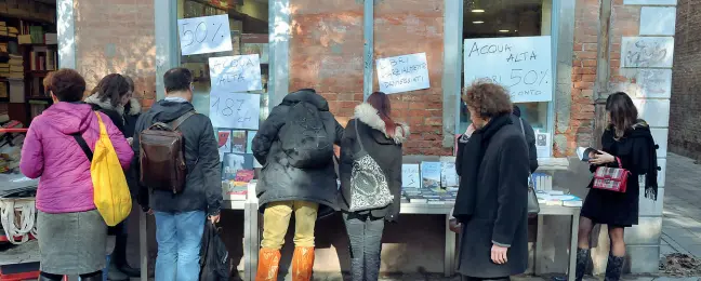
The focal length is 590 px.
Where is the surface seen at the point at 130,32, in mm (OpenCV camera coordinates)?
(-2146, -1049, 5707)

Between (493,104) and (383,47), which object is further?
(383,47)

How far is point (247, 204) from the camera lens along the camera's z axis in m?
4.87

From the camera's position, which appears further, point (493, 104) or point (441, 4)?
point (441, 4)

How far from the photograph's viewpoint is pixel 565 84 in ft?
18.5

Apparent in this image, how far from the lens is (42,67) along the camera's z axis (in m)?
9.45

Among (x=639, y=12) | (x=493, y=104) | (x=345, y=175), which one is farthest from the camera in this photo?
(x=639, y=12)

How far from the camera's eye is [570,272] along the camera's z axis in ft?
16.4

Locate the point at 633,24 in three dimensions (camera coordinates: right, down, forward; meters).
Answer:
(2.67, -1.10, 5.52)

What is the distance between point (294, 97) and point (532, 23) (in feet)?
8.65

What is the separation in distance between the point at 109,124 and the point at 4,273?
1.85 metres

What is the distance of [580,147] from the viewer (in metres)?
5.29

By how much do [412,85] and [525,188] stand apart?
248cm

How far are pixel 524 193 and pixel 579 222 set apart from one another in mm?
2118

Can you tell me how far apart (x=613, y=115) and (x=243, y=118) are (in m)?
3.37

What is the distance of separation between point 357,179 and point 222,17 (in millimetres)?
2412

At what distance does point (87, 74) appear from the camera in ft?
18.9

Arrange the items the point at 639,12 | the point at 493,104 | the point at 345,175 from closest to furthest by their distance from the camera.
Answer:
1. the point at 493,104
2. the point at 345,175
3. the point at 639,12

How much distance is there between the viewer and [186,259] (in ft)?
14.2

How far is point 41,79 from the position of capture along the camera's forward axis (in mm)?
9531

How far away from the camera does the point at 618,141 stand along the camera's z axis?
4.88 m

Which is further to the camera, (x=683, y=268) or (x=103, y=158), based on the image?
(x=683, y=268)

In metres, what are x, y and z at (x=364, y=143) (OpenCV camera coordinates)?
(0.10, 0.02, 4.51)
